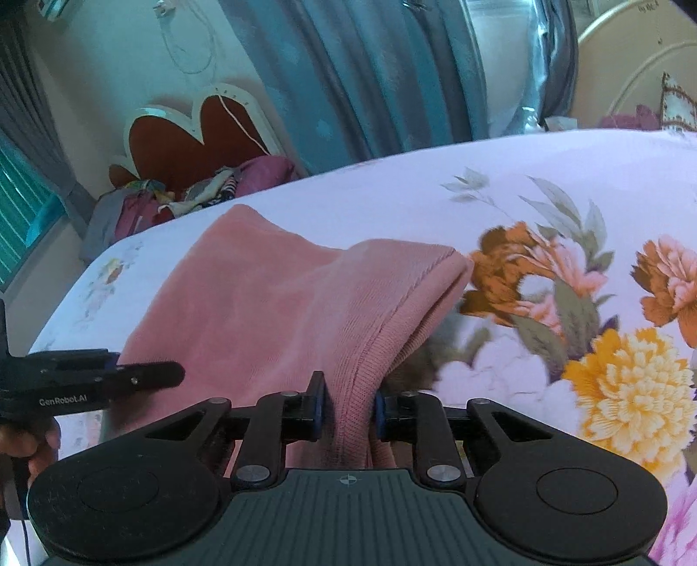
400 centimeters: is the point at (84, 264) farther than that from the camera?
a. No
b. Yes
a

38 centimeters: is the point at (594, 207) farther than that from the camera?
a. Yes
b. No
b

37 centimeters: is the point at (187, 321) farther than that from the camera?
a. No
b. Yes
a

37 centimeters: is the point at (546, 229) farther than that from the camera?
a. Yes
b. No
b

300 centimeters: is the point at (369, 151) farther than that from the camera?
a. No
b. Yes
a

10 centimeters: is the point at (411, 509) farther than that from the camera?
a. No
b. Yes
a

